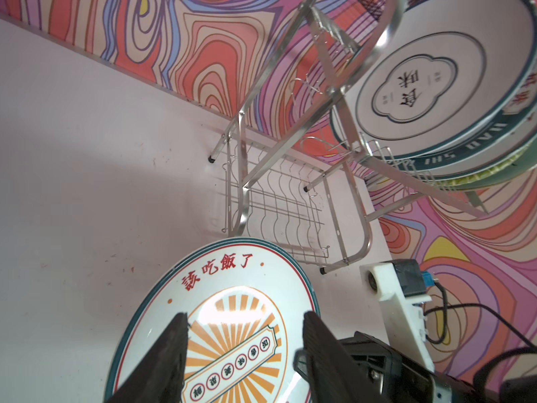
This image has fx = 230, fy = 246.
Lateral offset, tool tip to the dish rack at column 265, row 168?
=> right by 0.030 metres
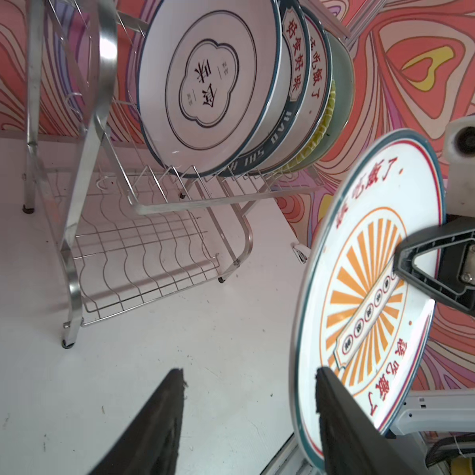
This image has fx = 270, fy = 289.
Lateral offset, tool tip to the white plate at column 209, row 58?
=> left by 0.040 metres
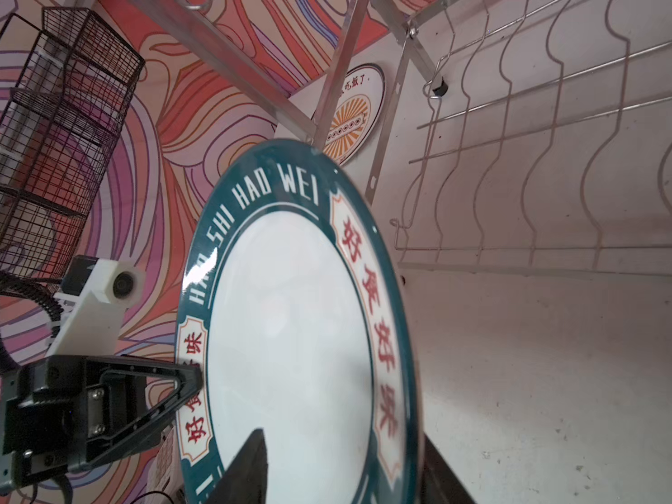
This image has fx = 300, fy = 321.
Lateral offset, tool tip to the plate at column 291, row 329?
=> left by 0.017 metres
